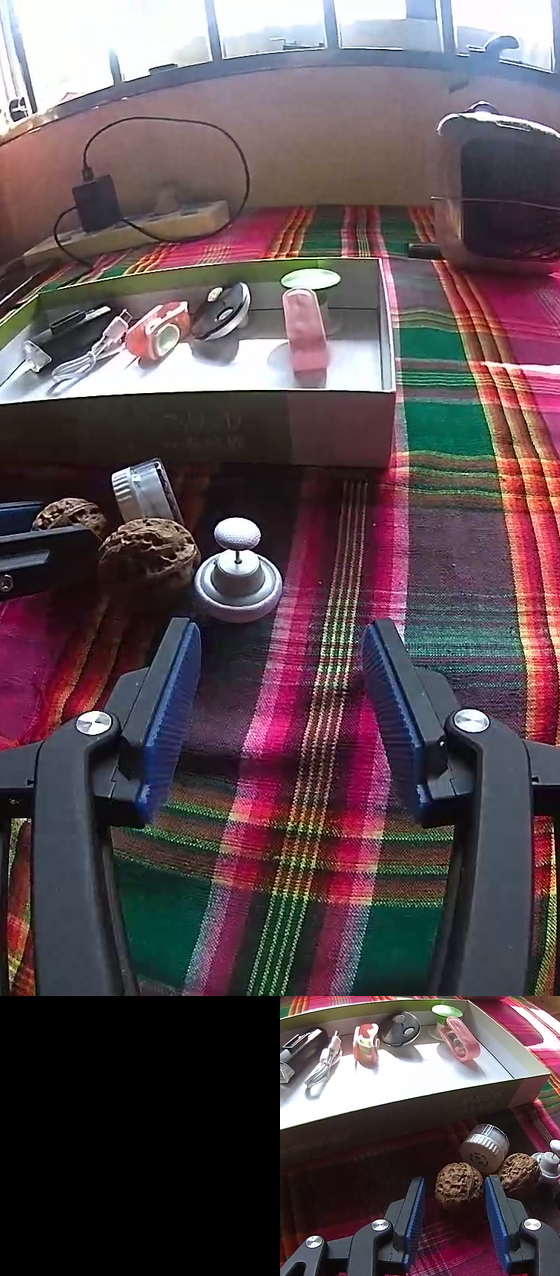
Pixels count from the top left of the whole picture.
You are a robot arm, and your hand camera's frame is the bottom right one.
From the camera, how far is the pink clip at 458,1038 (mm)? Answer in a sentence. From the lens, the pink clip at 458,1038 is about 196 mm away.
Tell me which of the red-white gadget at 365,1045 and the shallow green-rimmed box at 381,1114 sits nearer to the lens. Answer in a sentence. Of the two, the red-white gadget at 365,1045 and the shallow green-rimmed box at 381,1114, the one nearest the camera is the shallow green-rimmed box.
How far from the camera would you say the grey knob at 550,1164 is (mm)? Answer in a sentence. From the lens, the grey knob at 550,1164 is about 130 mm away.
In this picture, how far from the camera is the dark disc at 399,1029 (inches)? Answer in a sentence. The dark disc at 399,1029 has a depth from the camera of 8.0 in.
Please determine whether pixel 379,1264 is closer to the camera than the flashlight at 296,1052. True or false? True.
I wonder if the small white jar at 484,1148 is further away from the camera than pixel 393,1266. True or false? True.
